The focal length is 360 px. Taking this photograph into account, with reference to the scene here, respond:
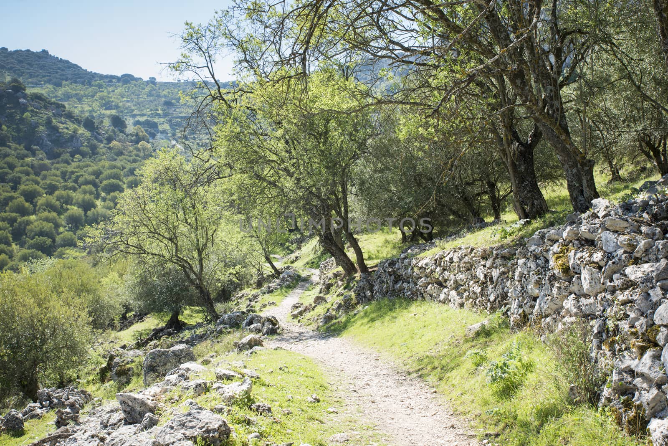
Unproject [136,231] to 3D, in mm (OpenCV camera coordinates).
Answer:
(-12086, 549, 22141)

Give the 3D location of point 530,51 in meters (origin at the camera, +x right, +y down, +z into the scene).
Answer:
(4.56, -3.98, 8.40)

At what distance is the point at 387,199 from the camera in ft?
74.5

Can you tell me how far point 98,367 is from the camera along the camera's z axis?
75.8 ft

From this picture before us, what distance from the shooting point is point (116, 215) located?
24.2 metres

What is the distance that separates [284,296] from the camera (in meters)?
30.4

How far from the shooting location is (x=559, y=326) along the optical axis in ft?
20.4

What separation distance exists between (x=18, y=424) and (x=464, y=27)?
19.5 m

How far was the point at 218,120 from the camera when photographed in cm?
2112

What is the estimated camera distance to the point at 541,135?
445 inches

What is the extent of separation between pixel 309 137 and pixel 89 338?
20.1 m

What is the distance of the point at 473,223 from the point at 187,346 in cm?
1475

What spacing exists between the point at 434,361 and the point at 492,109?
24.5ft

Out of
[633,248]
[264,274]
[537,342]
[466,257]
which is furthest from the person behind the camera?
[264,274]

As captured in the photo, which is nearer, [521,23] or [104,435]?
[104,435]

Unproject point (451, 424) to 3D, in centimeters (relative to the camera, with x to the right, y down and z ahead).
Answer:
(200, 344, 618)

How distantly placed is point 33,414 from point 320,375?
41.7 feet

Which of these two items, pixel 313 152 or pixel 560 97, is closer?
pixel 560 97

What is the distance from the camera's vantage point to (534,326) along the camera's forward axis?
7.18 m

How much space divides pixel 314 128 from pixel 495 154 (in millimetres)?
9088

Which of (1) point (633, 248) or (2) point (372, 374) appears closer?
(1) point (633, 248)

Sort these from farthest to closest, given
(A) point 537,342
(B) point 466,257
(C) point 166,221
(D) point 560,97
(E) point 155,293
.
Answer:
(E) point 155,293, (C) point 166,221, (B) point 466,257, (D) point 560,97, (A) point 537,342

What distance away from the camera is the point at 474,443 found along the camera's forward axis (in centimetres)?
546
